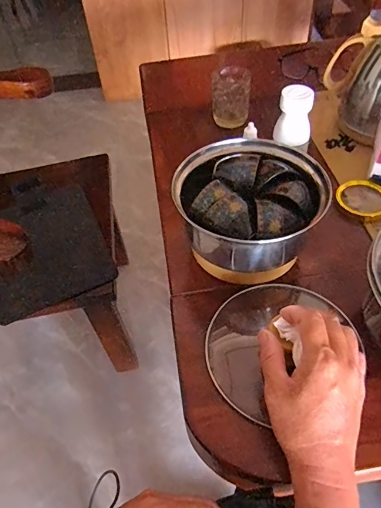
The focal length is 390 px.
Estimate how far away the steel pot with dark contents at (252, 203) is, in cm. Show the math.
Edge pixels: (171, 195), (333, 195)
Physical size ~ 18.5 cm
Apparent size = 333 - 171 = 162 px
Distance = focal length * physical size / apparent size = 390 * 18.5 / 162 = 44.5 cm
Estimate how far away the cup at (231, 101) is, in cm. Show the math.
Edge pixels: (231, 65), (231, 129)
Physical size ~ 10.5 cm
Apparent size = 129 - 65 = 64 px
Distance = focal length * physical size / apparent size = 390 * 10.5 / 64 = 64.0 cm
